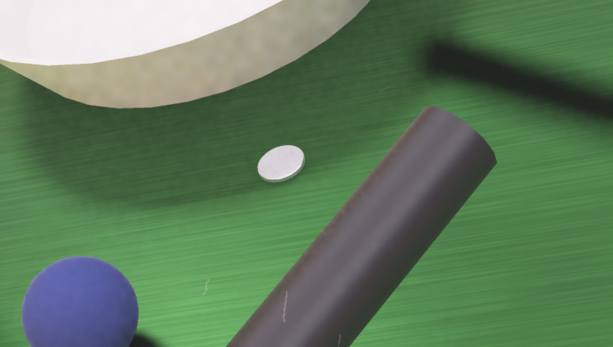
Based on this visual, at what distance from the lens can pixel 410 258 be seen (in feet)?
0.97

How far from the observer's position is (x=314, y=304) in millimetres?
286

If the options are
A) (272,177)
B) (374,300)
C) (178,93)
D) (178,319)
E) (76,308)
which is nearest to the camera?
(374,300)

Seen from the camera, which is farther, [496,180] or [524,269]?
[496,180]

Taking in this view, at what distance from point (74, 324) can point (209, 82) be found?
0.485ft

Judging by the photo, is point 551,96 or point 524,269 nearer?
point 524,269

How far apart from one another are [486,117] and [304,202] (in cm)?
7.5

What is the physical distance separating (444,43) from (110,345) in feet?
0.62

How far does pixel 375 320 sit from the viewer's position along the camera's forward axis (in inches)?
16.99

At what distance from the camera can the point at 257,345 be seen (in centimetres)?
28.3

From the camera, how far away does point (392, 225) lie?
11.48 inches

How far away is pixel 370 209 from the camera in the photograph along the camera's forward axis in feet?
0.96

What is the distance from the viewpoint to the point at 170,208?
50.6 cm

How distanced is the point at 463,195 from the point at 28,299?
0.630ft

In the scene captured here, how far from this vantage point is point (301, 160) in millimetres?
500

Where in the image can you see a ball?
(80, 306)

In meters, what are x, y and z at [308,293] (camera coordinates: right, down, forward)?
(0.000, 0.027, 0.287)

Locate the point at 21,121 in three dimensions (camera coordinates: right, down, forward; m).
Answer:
(-0.128, -0.023, 0.582)
